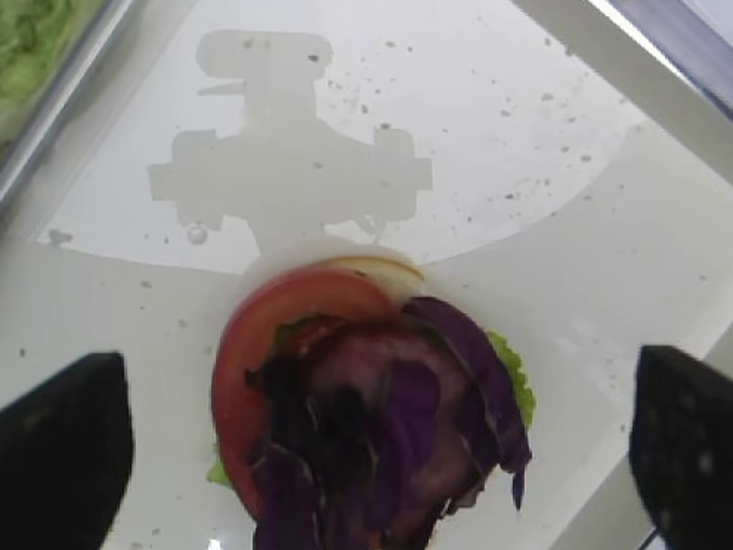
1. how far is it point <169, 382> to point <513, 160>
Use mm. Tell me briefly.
That's roughly 134 mm.
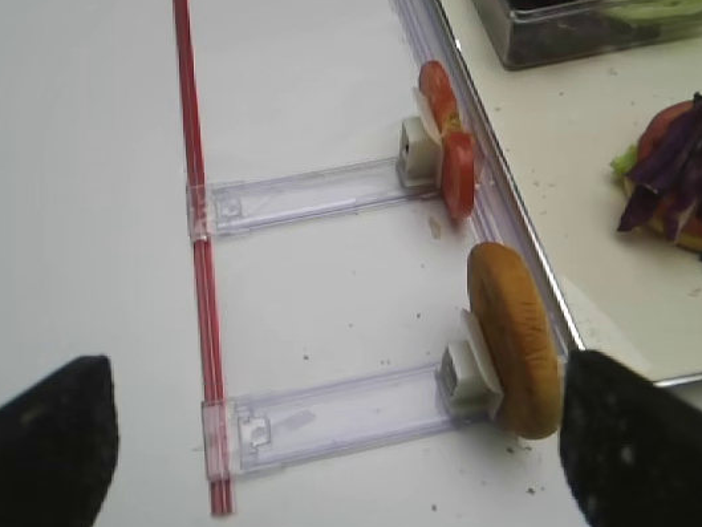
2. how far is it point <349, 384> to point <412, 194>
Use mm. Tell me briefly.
That's roughly 127 mm.
